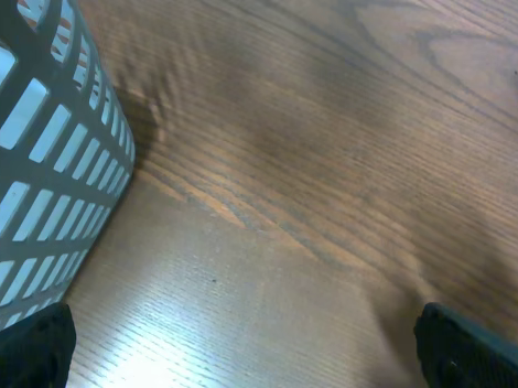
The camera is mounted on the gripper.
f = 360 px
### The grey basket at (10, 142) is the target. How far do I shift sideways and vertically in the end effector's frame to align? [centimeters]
left 8.0 cm, then up 3.5 cm

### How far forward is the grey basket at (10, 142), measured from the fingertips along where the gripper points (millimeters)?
49 mm

